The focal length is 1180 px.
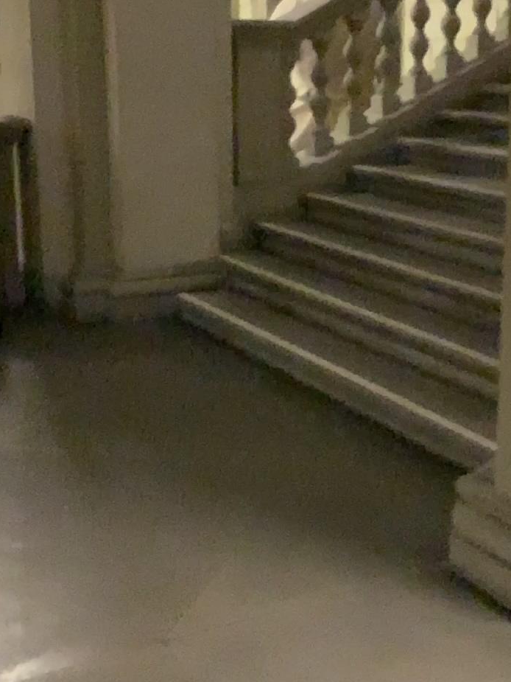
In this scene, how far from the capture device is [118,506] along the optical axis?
3.78 meters

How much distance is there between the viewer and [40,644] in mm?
2943

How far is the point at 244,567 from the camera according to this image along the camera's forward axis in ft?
11.0

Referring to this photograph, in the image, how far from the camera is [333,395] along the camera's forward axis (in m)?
4.64

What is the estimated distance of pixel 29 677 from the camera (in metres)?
2.79

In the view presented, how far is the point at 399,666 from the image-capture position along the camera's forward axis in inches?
110

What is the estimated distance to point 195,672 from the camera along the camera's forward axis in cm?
280

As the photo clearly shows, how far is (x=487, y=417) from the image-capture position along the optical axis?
4198 millimetres
